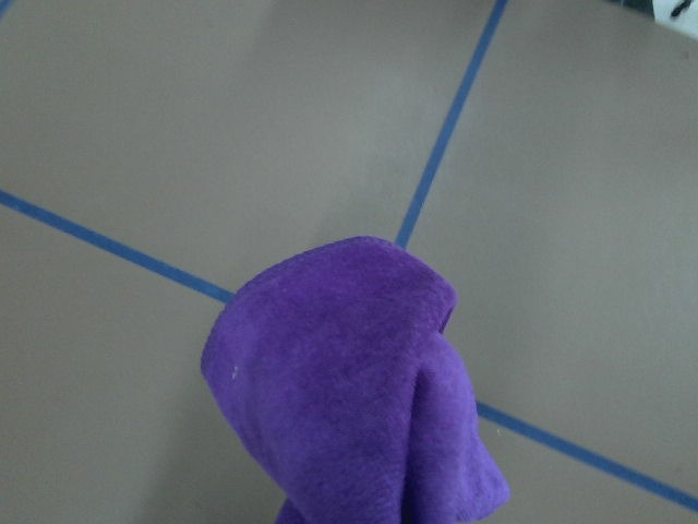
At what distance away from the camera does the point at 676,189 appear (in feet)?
1.547

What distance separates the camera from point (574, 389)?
0.412 m

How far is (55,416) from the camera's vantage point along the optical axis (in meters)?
0.380

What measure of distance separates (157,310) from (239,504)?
0.532 ft

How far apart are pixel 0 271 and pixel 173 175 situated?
6.21 inches

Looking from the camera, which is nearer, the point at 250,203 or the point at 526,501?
the point at 526,501

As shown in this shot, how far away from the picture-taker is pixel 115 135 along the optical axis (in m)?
0.449

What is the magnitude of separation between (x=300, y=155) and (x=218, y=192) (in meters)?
0.080

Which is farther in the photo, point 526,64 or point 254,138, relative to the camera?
point 526,64

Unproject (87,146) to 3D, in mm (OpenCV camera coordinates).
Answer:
(-231, -100, 444)

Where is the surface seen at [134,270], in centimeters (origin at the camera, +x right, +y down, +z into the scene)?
(-17.8, 0.8, 41.6)

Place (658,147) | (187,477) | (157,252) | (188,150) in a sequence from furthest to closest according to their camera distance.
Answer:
(658,147)
(188,150)
(157,252)
(187,477)

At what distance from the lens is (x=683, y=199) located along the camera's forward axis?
0.469m

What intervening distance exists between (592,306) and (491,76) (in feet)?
0.778

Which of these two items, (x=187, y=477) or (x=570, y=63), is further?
(x=570, y=63)

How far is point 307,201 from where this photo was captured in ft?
1.455

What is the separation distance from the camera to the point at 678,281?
1.463ft

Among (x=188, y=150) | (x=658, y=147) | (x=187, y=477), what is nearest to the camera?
(x=187, y=477)

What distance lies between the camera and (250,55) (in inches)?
18.94

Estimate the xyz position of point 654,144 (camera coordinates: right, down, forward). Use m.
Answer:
(0.293, -0.111, 0.483)

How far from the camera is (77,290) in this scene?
40.8 centimetres

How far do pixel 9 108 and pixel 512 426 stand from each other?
0.512 metres

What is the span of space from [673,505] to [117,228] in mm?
500
